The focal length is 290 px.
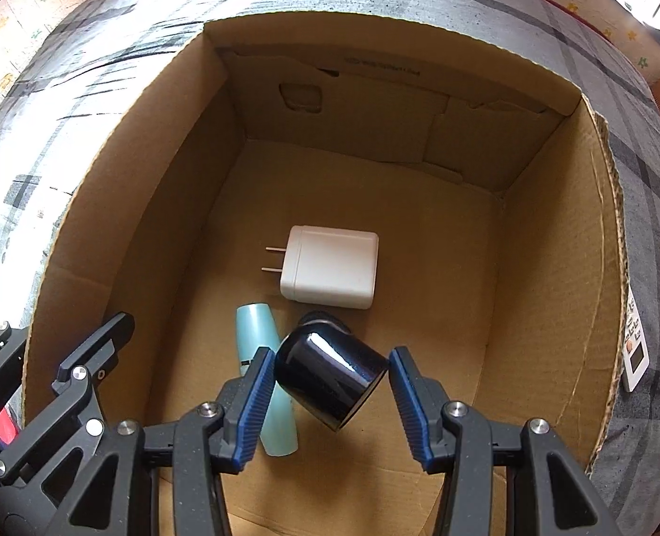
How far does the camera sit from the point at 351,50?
0.121 meters

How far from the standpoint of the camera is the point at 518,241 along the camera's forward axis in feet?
0.502

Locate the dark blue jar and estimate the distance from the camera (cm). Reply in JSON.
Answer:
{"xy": [332, 372], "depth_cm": 10.2}

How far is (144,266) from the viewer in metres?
0.141

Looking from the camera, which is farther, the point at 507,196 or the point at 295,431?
the point at 507,196

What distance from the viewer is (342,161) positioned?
204 millimetres

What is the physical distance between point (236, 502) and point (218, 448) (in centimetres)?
14.2

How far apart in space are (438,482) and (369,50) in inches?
10.00

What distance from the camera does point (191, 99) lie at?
0.130m

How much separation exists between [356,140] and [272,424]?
187 mm

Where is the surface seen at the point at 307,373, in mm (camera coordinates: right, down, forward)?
(-9, 40, 104)

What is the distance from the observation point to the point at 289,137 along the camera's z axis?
206 millimetres

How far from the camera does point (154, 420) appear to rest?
0.523 feet

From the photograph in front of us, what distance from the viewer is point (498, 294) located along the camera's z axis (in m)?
0.165

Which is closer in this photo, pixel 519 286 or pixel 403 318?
pixel 519 286

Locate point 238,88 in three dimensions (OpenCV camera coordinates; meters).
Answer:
(-0.063, -0.124, 0.164)

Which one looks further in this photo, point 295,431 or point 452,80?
point 295,431

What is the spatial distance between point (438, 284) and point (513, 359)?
6.8 centimetres
